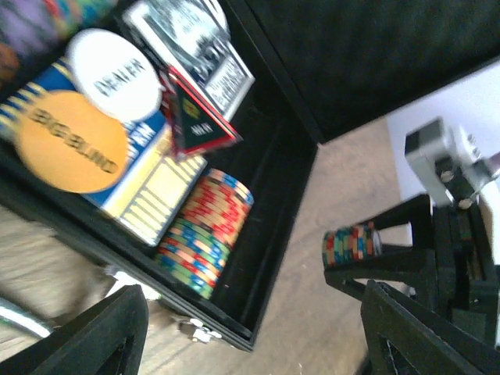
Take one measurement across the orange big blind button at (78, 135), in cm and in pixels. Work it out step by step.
Physical span ~ 4.2 cm
Edge pixels: (46, 181), (97, 109)
Span in the image = sqrt((97 - 46)**2 + (181 - 109)**2) = 88 px
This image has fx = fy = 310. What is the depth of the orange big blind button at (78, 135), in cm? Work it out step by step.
Distance = focal length * physical span / span in the image = 310 * 4.2 / 88 = 14.8 cm
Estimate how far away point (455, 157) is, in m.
0.156
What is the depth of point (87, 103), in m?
0.144
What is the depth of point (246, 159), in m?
0.269
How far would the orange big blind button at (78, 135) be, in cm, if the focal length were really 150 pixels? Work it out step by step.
Distance = focal length * physical span / span in the image = 150 * 4.2 / 88 = 7.2 cm
